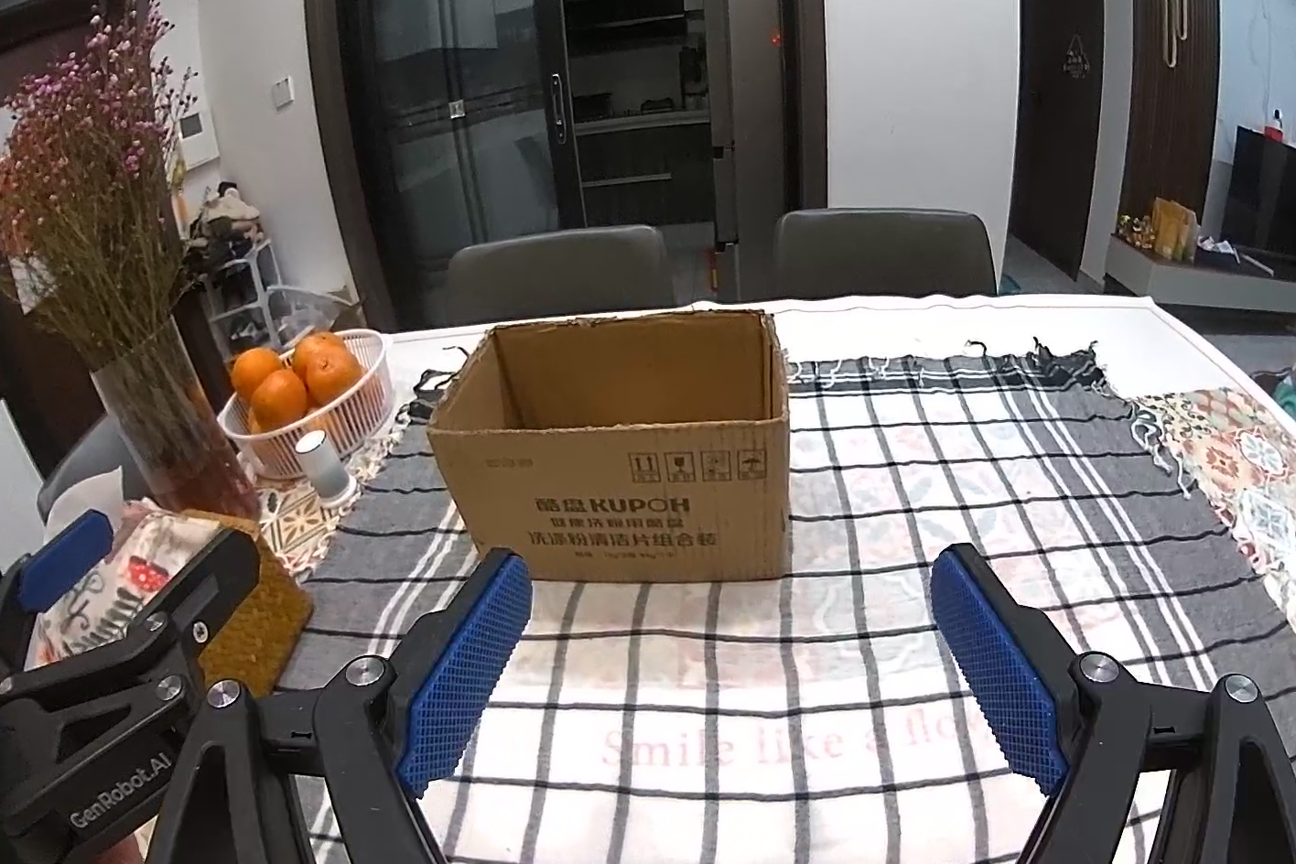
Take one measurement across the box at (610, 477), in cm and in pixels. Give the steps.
True size ~ 20.2 cm
Edge pixels: (604, 320), (615, 581)
Size in the image = sqrt((615 - 604)**2 + (581 - 320)**2) = 261 px
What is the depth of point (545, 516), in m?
0.358
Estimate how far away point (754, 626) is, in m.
0.366
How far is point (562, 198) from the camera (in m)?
1.586
